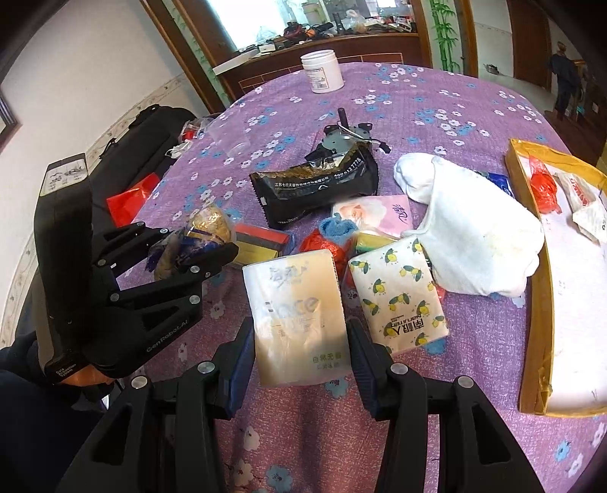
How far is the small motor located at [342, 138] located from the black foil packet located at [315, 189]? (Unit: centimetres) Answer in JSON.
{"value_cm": 8.2}
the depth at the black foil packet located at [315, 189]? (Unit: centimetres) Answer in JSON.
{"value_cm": 21.6}
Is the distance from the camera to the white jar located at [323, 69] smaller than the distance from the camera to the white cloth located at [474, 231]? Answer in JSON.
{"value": false}
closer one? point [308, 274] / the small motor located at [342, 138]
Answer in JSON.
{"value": "point [308, 274]"}
